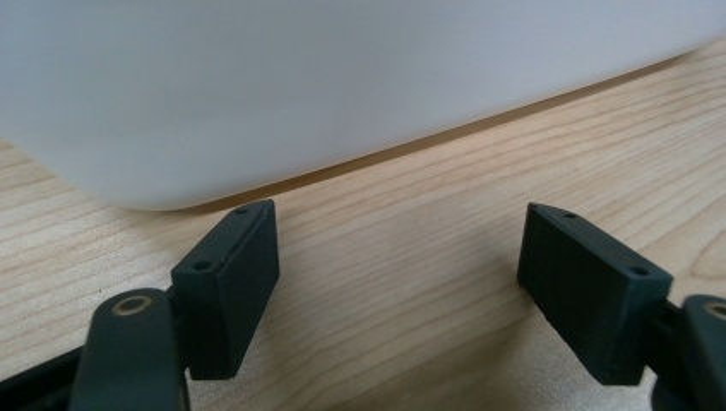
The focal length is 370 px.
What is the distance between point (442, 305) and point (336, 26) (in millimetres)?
74

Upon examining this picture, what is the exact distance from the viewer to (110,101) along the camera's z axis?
0.07 m

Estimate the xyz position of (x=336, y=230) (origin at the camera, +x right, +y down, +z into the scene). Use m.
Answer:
(-0.007, 0.008, 0.112)

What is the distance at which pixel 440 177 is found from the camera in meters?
0.12

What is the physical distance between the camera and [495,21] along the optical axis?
3.45 inches

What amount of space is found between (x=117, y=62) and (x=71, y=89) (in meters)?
0.01

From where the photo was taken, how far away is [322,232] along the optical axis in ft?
0.37

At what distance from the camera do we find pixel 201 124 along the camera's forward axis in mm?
86

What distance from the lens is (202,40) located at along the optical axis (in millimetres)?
70

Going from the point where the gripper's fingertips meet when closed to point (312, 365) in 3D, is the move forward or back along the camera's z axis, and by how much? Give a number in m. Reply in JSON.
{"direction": "back", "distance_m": 0.019}

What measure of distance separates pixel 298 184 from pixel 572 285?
0.08 metres

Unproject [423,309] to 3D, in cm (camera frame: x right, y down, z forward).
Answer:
(1.7, 2.8, 10.0)

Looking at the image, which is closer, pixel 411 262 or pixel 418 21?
pixel 418 21

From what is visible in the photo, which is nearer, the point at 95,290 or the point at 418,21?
the point at 418,21

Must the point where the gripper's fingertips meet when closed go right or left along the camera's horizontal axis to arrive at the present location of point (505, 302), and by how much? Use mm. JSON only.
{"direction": "right", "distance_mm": 29}

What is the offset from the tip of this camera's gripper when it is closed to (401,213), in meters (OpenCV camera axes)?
(0.002, -0.004, 0.002)

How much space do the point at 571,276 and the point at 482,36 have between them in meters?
0.06

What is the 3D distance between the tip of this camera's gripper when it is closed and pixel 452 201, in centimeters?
2.0

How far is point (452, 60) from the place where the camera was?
93 mm

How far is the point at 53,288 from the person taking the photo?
10.3 cm

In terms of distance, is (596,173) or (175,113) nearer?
(175,113)

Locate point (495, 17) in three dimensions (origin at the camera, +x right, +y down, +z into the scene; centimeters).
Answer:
(3.2, -4.4, 8.7)

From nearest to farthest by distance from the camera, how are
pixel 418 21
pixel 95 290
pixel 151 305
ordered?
pixel 151 305 < pixel 418 21 < pixel 95 290

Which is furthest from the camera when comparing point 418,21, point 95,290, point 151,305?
point 95,290

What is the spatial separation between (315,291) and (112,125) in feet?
0.21

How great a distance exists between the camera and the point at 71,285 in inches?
4.07

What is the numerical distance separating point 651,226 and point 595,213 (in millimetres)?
17
